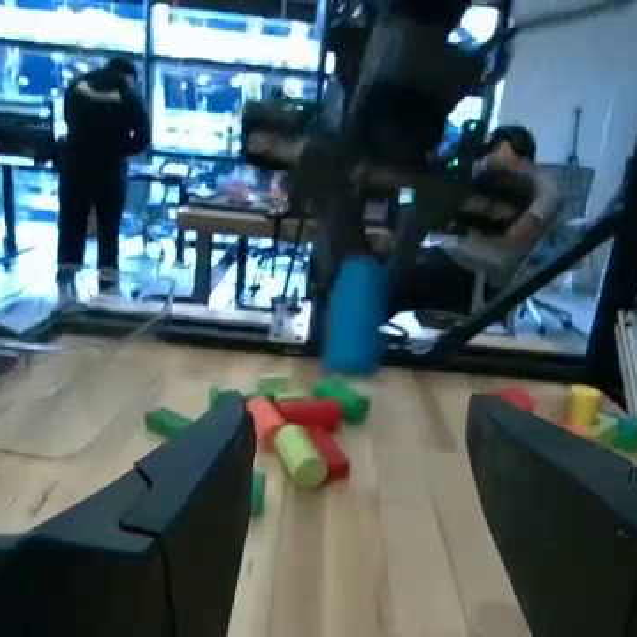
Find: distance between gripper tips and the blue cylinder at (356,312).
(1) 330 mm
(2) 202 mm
(2)
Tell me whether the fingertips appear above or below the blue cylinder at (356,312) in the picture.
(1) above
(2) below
(2)
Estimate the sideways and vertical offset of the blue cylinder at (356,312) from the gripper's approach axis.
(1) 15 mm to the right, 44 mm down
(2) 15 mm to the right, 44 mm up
(1)
